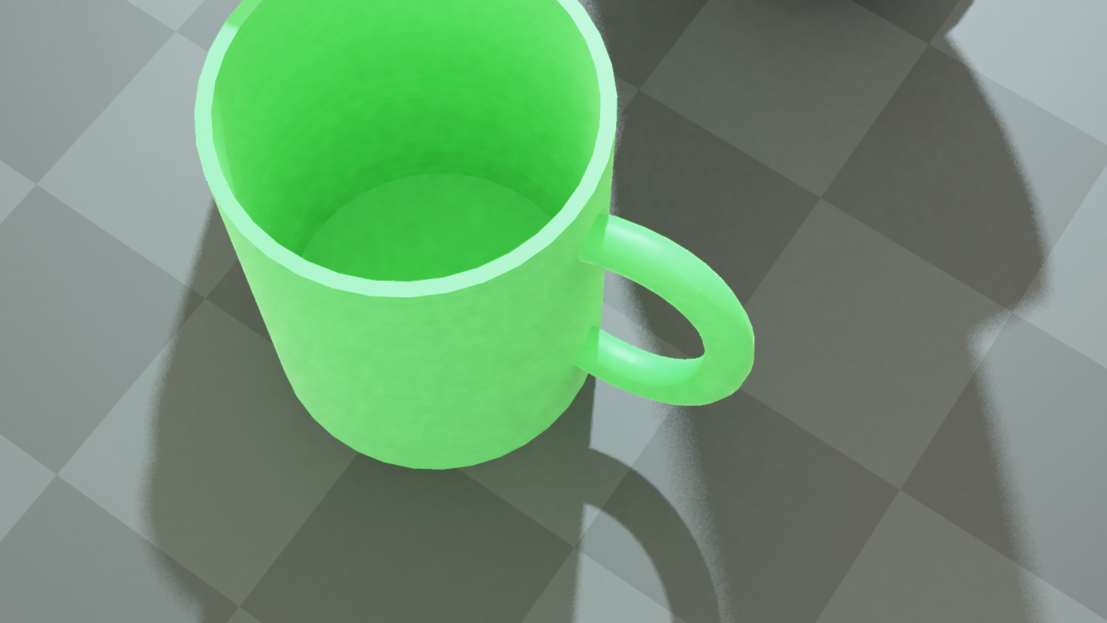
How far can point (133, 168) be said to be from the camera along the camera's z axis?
1.362 feet

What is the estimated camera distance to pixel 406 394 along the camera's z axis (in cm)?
33.9

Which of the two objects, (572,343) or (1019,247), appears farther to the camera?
(1019,247)

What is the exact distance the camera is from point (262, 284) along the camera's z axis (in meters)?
0.318

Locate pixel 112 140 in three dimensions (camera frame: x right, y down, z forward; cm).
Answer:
(-11.0, -4.3, 41.8)

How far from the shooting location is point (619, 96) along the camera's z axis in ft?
1.390

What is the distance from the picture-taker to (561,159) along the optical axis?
1.219 ft

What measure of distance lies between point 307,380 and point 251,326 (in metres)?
0.046

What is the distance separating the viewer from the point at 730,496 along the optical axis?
15.08 inches

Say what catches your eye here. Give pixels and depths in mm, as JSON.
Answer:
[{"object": "mug", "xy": [439, 193], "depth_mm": 408}]

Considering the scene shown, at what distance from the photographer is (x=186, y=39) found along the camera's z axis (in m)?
0.430

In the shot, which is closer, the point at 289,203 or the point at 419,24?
the point at 419,24

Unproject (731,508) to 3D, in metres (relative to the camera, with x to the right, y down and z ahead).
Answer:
(0.041, 0.045, 0.382)

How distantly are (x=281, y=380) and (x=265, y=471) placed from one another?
0.074ft

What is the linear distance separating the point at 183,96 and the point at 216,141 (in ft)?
0.395

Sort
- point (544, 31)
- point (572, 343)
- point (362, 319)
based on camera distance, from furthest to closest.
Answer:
1. point (572, 343)
2. point (544, 31)
3. point (362, 319)

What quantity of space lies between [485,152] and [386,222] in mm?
31

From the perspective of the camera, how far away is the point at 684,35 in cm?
43.1
